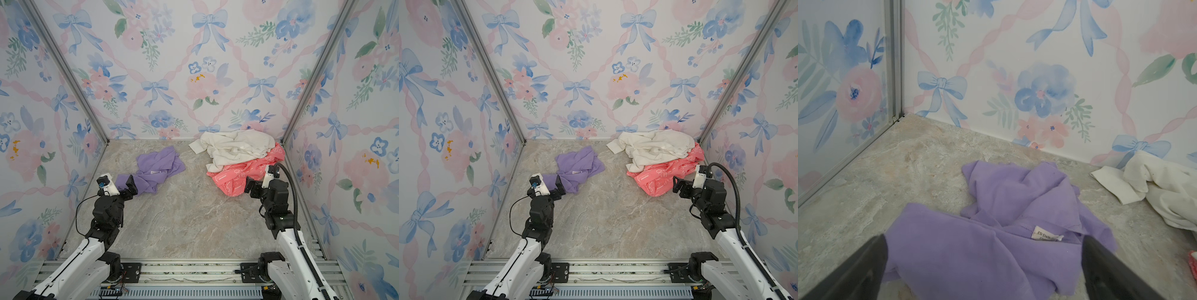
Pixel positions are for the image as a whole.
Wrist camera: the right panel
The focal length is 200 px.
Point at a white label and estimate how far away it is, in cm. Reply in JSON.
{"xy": [1047, 234], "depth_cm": 28.0}
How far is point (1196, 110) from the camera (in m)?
0.49
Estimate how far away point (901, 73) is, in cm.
54.9
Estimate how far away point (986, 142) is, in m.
0.55
